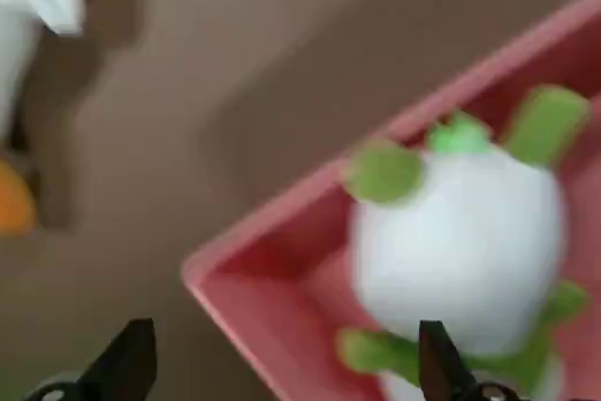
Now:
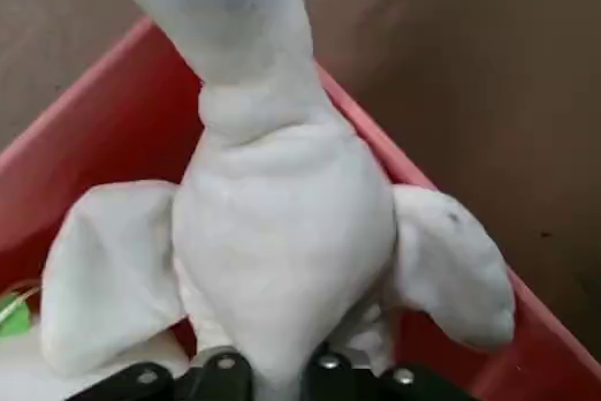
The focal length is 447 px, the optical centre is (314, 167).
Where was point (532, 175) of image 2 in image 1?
out of view
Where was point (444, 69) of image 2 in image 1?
out of view
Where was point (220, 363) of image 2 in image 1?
on the gripper
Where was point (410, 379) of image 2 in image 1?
on the gripper
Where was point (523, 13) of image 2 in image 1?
out of view
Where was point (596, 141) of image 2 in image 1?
out of view
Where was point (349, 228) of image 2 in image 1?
out of view
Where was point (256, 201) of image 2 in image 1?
out of view
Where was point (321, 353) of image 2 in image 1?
on the gripper
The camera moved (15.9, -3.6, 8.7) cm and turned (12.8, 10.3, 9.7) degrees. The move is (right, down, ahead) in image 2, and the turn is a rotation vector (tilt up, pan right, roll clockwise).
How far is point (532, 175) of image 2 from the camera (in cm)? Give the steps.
Same point in image 1: out of view, so can't triangulate
Estimated depth ~ 24.6 cm
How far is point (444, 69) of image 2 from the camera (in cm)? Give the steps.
Same point in image 1: out of view, so can't triangulate
Estimated depth ~ 24.1 cm
